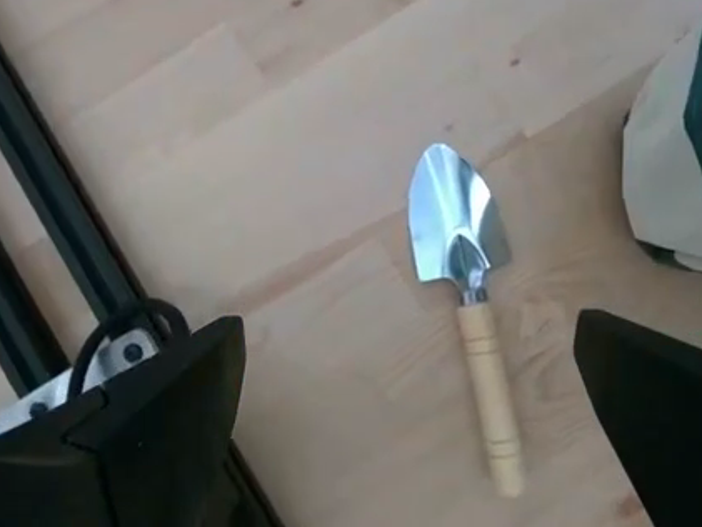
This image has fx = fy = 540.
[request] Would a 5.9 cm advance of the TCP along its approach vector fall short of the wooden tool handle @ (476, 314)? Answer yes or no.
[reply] yes
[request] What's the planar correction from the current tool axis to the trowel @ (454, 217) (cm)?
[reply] right by 3.9 cm, down by 2.9 cm
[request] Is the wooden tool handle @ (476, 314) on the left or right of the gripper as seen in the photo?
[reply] right
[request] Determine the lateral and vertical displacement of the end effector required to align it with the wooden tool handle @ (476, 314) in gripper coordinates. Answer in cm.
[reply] right by 4.7 cm, down by 6.8 cm
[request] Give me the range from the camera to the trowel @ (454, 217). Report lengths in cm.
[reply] 27.4 cm
